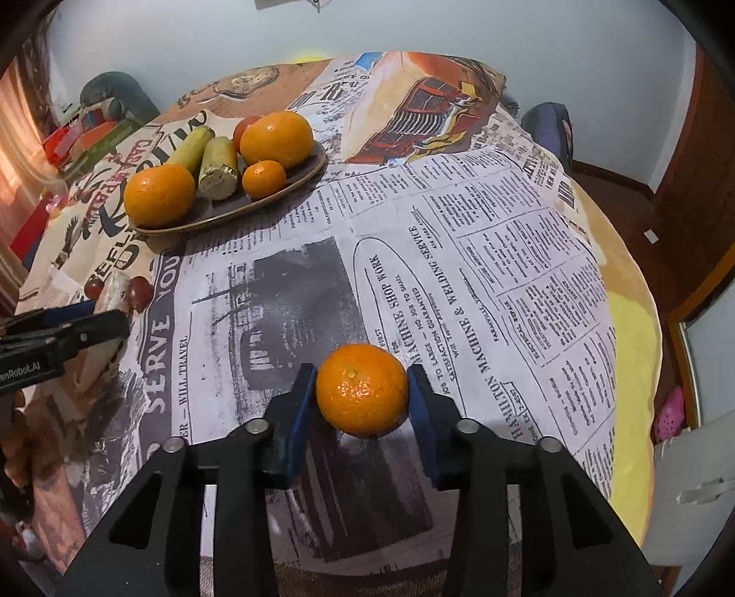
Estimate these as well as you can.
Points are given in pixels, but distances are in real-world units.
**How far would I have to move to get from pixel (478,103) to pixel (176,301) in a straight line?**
16.4 inches.

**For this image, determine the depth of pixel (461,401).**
4.5 inches.

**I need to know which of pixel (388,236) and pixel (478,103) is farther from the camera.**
Pixel (478,103).

